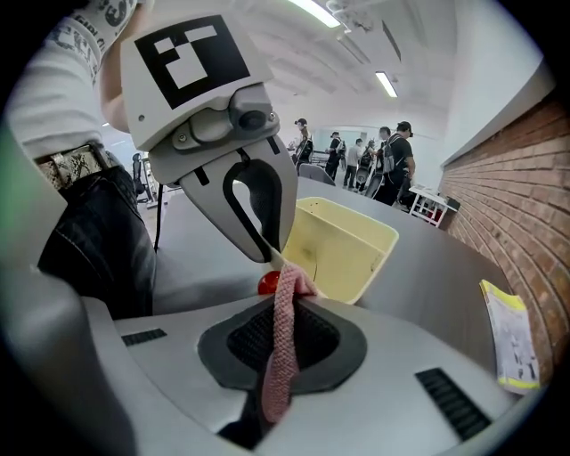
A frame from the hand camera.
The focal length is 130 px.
**Question:** i need the depth for the pink cloth at (283, 346)
**Answer:** 2.3 in

**Question:** Looking at this photo, what's the depth of the spot at pixel (270, 140)?
**Answer:** 4.5 in

**Question:** What is the true 3D distance from the pink cloth at (283, 346) to the spot at pixel (308, 196)?
**Answer:** 21.0 in

